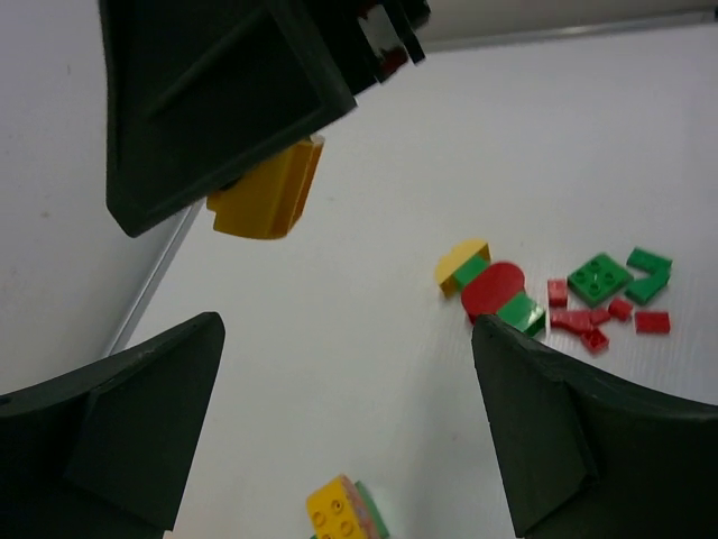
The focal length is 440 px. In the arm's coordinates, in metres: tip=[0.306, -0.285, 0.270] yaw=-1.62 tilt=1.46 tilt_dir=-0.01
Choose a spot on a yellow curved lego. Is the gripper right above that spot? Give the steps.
Yellow curved lego: pixel (475, 246)
Spot straight below the gripper: (470, 457)
Error right in the picture ≈ 0.034 m
Error up in the picture ≈ 0.183 m
Picture right, in the arm's axes = (cos(yaw), sin(yaw)) = (cos(-1.62), sin(-1.62)) = (-0.049, -0.999)
Picture up, in the arm's axes = (-sin(yaw), cos(yaw)) = (0.999, -0.049)
Move = error right × picture right + error up × picture up = 0.034 × (-0.049, -0.999) + 0.183 × (0.999, -0.049) = (0.181, -0.043) m
New position = tip + move = (0.306, -0.285) + (0.181, -0.043) = (0.487, -0.328) m
Distance to move = √(0.181² + (-0.043)²) = 0.186 m
Lined up (within 0.02 m)? 0.186 ≥ 0.02, so no
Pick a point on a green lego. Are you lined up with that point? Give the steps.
Green lego: pixel (601, 275)
Spot straight below the gripper: (470, 457)
Error right in the picture ≈ 0.135 m
Error up in the picture ≈ 0.137 m
Picture right, in the arm's axes = (cos(yaw), sin(yaw)) = (cos(-1.62), sin(-1.62)) = (-0.049, -0.999)
Picture up, in the arm's axes = (-sin(yaw), cos(yaw)) = (0.999, -0.049)
Move = error right × picture right + error up × picture up = 0.135 × (-0.049, -0.999) + 0.137 × (0.999, -0.049) = (0.130, -0.142) m
New position = tip + move = (0.306, -0.285) + (0.130, -0.142) = (0.436, -0.427) m
Distance to move = √(0.130² + (-0.142)²) = 0.193 m
Lined up (within 0.02 m)? 0.193 ≥ 0.02, so no
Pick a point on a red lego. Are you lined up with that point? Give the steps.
Red lego: pixel (649, 320)
Spot straight below the gripper: (470, 457)
Error right in the picture ≈ 0.161 m
Error up in the picture ≈ 0.095 m
Picture right, in the arm's axes = (cos(yaw), sin(yaw)) = (cos(-1.62), sin(-1.62)) = (-0.049, -0.999)
Picture up, in the arm's axes = (-sin(yaw), cos(yaw)) = (0.999, -0.049)
Move = error right × picture right + error up × picture up = 0.161 × (-0.049, -0.999) + 0.095 × (0.999, -0.049) = (0.087, -0.165) m
New position = tip + move = (0.306, -0.285) + (0.087, -0.165) = (0.393, -0.450) m
Distance to move = √(0.087² + (-0.165)²) = 0.187 m
Lined up (within 0.02 m)? 0.187 ≥ 0.02, so no
